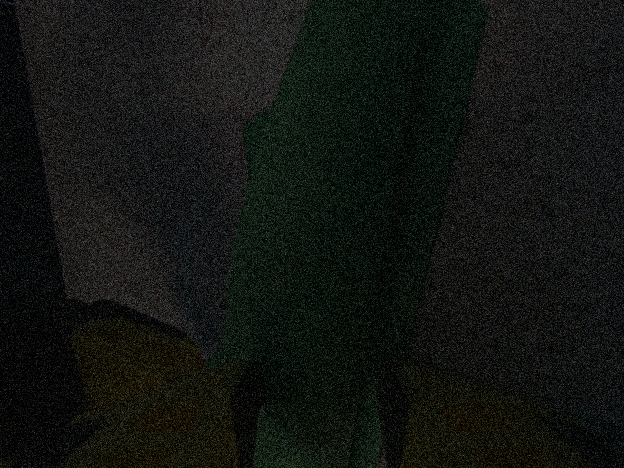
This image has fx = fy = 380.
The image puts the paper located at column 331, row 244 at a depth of 0.076 m.
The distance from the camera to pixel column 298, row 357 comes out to 0.085 m.
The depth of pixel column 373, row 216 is 0.075 m.
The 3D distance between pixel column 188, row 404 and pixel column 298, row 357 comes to 0.025 m.
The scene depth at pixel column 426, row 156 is 0.075 m.
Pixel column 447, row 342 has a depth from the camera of 0.083 m.
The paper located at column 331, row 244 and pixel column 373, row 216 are 0.010 m apart.
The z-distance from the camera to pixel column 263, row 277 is 0.084 m.
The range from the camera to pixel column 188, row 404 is 0.069 m.
